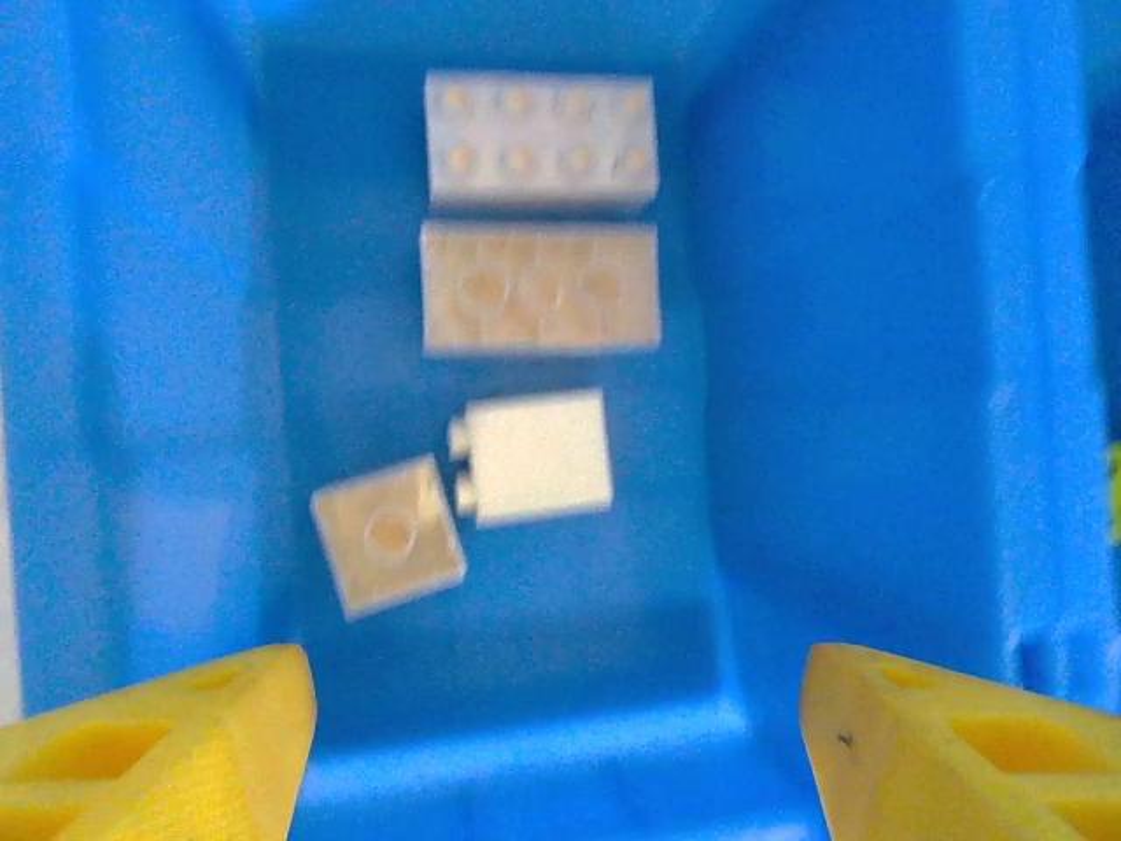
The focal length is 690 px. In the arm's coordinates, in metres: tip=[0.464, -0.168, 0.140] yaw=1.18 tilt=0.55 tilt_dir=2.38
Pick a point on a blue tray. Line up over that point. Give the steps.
Blue tray: pixel (859, 437)
Going straight down, the gripper lands at: (469, 564)
Gap right in the image ≈ 0.072 m
Gap up in the image ≈ 0.035 m
Image right, in the arm's axes = (cos(yaw), sin(yaw)) = (cos(1.18), sin(1.18)) = (0.381, 0.925)
Image up, in the arm's axes = (-sin(yaw), cos(yaw)) = (-0.925, 0.381)
Move = gap right × image right + gap up × image up = 0.072 × (0.381, 0.925) + 0.035 × (-0.925, 0.381) = (-0.005, 0.080) m
New position = tip + move = (0.464, -0.168) + (-0.005, 0.080) = (0.459, -0.088) m
Length of the move = √((-0.005)² + 0.080²) = 0.080 m
Lined up before the move (within 0.02 m)? 0.080 ≥ 0.02, so no
